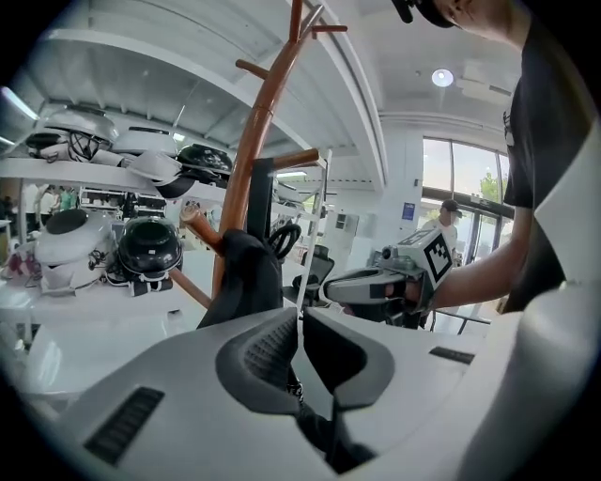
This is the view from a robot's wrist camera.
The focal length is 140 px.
Ranking the point at x=357, y=230 and the rack pole at x=258, y=140 by distance from the camera, which comes out farther?
=> The point at x=357, y=230 lies farther out.
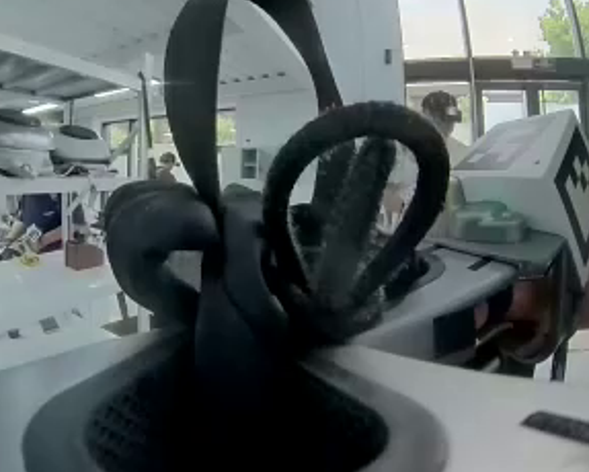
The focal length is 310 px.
Ranking the point at x=17, y=60 and the black backpack strap at x=234, y=331 by distance from the camera, which comes out farther?
=> The point at x=17, y=60 lies farther out.
